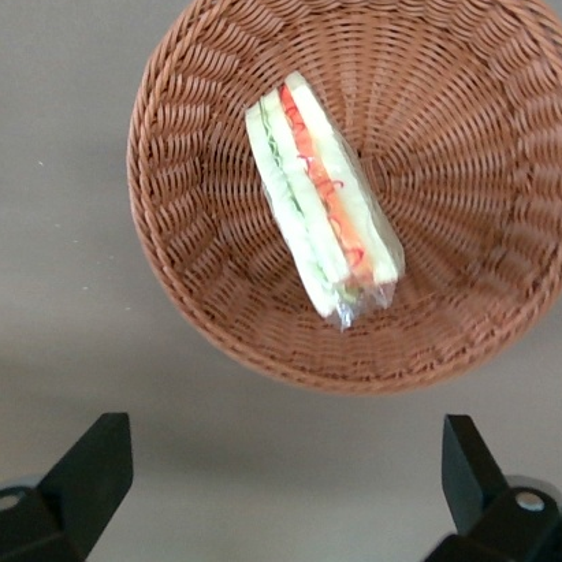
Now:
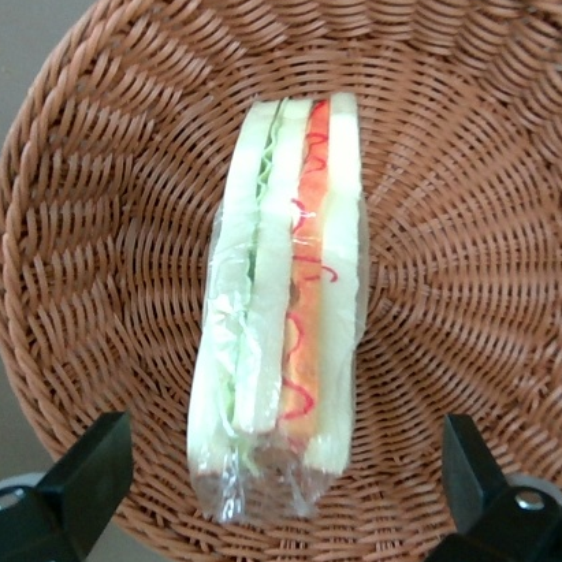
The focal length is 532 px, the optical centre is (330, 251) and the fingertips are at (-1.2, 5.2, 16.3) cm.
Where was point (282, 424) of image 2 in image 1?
[353, 271]
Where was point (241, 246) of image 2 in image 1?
[285, 197]
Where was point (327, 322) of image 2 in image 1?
[349, 209]
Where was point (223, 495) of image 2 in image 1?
[342, 316]
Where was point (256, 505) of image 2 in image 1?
[358, 311]
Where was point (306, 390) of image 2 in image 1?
[357, 248]
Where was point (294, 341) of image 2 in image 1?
[338, 229]
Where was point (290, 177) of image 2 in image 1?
[289, 144]
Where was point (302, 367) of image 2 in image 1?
[349, 238]
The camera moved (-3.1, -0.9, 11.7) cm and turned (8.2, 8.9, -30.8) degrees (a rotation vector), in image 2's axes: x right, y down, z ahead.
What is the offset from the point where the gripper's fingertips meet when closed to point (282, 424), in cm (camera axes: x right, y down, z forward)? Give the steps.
In image 1: (353, 271)
Lens distortion: small
Corrected for the turn = (353, 271) rotated by (-8.2, -8.9, 30.8) degrees = (239, 332)
Parallax in y = 332 - 424 = -92 px
Pixels from centre = 332 - 251 = 81 px
Depth = (focal length · move down - pixels from centre · move ahead) / parallax = (532 · (-0.9) - 81 · 11.7) / (-92) = (-478.8 - 947.7) / (-92) = -1426.5 / (-92) = 15.5 cm
Right of the camera = (x - centre x) · depth / focal length = (282 - 330) · 15.5 / 532 = -1.4 cm
Down from the camera = (y - centre y) · depth / focal length = (424 - 251) · 15.5 / 532 = 5.0 cm
Offset = (right, down, depth) - fingertips = (-1.4, 5.0, 15.5) - (-1.2, 5.2, 16.3) = (-0.2, -0.2, -0.8) cm
Would the fingertips close on that exact spot? yes
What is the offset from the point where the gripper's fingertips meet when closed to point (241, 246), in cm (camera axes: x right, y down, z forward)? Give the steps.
In image 1: (285, 197)
Lens distortion: small, but the parallax is too slight for a reliable depth
Estimated depth ≈ 18.0 cm
Right of the camera = (x - centre x) · depth / focal length = (241 - 330) · 18.0 / 532 = -3.0 cm
Down from the camera = (y - centre y) · depth / focal length = (246 - 251) · 18.0 / 532 = -0.2 cm
Offset = (right, down, depth) - fingertips = (-3.0, -0.2, 18.0) - (-1.2, 5.2, 16.3) = (-1.8, -5.4, 1.7) cm
Would the fingertips close on that exact spot? no
